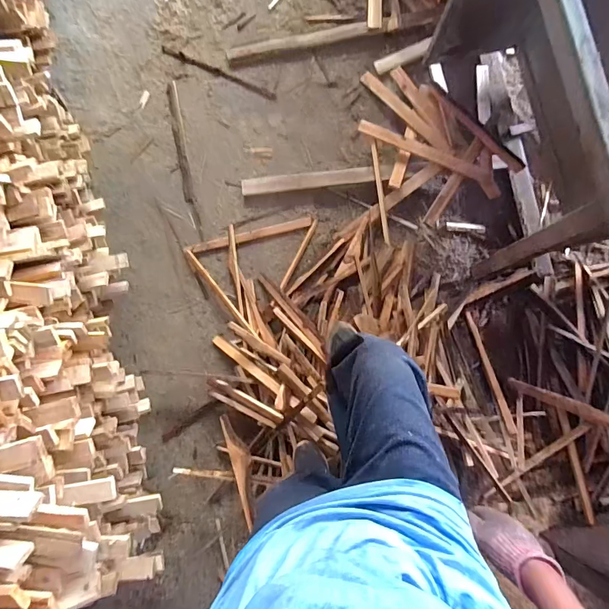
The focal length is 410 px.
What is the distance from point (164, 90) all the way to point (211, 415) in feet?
4.20

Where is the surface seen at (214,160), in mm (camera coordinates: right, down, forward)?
(-351, -555, 1596)

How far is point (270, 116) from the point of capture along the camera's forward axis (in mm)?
1635

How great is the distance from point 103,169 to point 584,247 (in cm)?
185.6

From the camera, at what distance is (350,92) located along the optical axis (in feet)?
5.42

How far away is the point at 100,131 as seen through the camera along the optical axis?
161.8 cm

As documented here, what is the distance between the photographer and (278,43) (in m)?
1.66

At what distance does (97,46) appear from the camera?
1.65 m

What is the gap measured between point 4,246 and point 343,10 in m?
1.54

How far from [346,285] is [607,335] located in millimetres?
929

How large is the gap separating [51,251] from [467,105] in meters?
1.50

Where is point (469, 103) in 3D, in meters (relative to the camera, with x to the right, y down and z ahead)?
(0.624, -0.756, 1.582)

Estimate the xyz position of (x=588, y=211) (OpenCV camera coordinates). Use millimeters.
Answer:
(588, -190, 862)

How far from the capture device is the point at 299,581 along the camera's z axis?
36.7 cm

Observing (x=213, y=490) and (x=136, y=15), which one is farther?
(x=136, y=15)

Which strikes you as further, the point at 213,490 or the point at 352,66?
the point at 352,66

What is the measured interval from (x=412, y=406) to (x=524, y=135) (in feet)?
4.65

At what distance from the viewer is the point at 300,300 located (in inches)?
59.25

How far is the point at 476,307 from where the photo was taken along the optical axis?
154.3cm

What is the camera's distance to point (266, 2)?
167.2 cm

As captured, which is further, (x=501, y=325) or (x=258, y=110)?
(x=258, y=110)
